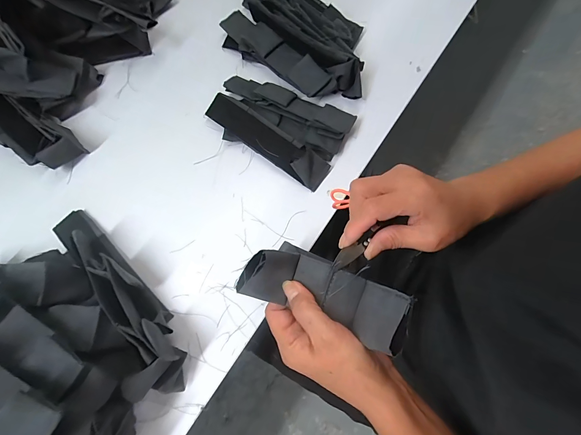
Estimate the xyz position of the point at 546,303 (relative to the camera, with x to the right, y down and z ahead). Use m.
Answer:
(0.136, 0.046, 0.161)

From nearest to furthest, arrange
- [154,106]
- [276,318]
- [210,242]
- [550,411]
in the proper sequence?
[550,411]
[276,318]
[210,242]
[154,106]

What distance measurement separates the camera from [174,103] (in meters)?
0.47

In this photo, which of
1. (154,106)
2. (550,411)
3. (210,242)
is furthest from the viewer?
(154,106)

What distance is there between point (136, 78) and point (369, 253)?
468mm

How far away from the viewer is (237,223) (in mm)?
423

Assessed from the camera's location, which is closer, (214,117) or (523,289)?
(523,289)

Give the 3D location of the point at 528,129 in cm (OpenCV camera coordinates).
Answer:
(104.2, -38.8, 132.9)

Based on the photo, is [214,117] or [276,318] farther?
[214,117]

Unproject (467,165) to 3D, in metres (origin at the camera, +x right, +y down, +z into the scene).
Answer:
(0.744, -0.219, 1.274)

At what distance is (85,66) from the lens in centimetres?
45.4

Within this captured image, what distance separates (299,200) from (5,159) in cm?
43.9

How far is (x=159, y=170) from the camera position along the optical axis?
1.450 ft

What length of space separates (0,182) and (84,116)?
0.15 metres

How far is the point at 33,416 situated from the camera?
24.4 cm

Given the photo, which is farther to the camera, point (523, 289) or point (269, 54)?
point (269, 54)

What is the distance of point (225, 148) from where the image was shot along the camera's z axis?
45.1cm

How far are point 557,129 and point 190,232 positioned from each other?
1635 mm

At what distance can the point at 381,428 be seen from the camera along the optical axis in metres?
0.22

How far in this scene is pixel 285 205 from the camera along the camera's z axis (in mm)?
431

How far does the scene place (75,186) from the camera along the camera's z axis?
43.9 centimetres

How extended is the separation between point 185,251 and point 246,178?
0.435 ft

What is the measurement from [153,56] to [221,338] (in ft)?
1.49
